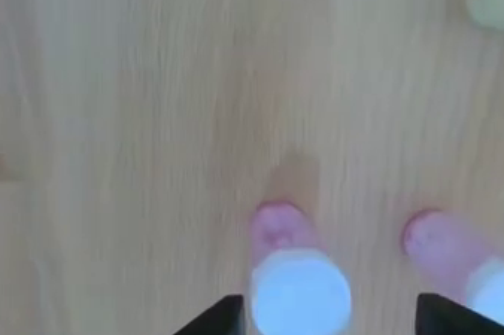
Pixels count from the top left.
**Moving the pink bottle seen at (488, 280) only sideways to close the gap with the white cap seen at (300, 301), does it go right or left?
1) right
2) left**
2

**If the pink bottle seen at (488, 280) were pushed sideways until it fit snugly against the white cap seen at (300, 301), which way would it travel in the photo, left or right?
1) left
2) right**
1

